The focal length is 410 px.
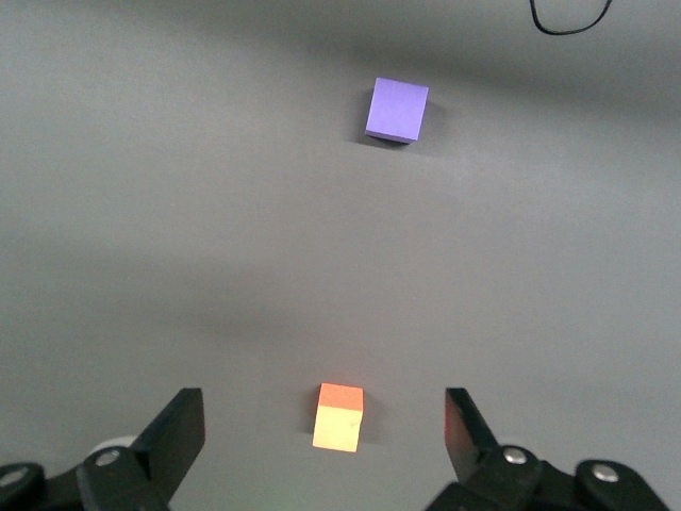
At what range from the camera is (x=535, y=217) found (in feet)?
1.82

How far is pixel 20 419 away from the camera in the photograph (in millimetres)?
628

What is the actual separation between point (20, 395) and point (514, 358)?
74.2cm

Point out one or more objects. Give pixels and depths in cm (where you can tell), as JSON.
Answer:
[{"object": "purple block", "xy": [397, 110], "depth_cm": 48.3}, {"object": "cable", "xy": [558, 33]}, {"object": "orange block", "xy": [341, 418], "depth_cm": 55.2}]

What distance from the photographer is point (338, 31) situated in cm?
51.8

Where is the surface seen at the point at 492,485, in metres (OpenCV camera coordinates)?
(0.034, 0.052, 0.093)

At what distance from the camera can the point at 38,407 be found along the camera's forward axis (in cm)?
62.3

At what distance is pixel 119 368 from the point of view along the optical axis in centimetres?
60.9

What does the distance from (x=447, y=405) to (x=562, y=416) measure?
0.58 metres

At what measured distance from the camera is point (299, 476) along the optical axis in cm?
63.6

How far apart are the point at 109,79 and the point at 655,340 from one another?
83.3 cm

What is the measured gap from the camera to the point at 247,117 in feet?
1.77

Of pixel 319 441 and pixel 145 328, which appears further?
pixel 145 328

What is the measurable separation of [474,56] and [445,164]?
13.8 centimetres

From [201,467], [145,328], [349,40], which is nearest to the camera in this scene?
[349,40]

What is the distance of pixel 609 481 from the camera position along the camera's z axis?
0.301 ft

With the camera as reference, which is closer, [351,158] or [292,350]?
[351,158]

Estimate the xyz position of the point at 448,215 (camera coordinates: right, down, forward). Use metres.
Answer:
(0.142, -0.056, 0.558)
